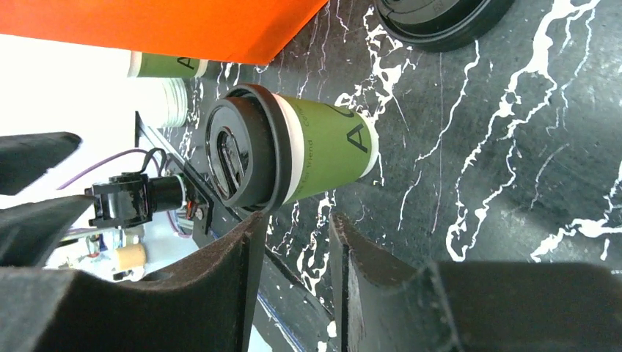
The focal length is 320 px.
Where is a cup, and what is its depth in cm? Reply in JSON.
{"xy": [292, 147], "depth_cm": 18.9}
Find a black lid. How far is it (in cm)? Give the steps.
Pixel: (437, 25)
Edges: (383, 26), (494, 26)
Span in pixels = 494 − 383 = 111 px
Physical span ≈ 6.7 cm
Depth = focal length × physical span ÷ span in pixels = 320 × 6.7 ÷ 111 = 19.3 cm
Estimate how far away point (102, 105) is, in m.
0.701
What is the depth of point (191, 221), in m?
0.591
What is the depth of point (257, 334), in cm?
45.4
